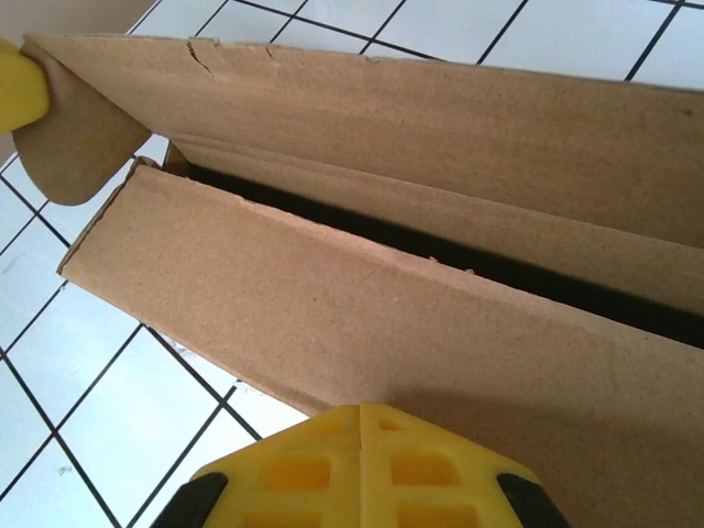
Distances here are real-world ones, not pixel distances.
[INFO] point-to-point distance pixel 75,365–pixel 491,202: 35.4 cm
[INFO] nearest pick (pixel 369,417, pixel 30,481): pixel 369,417
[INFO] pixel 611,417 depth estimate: 8.1 cm
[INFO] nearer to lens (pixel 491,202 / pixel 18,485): pixel 491,202
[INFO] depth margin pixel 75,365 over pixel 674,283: 24.4 cm
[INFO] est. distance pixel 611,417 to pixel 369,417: 4.6 cm
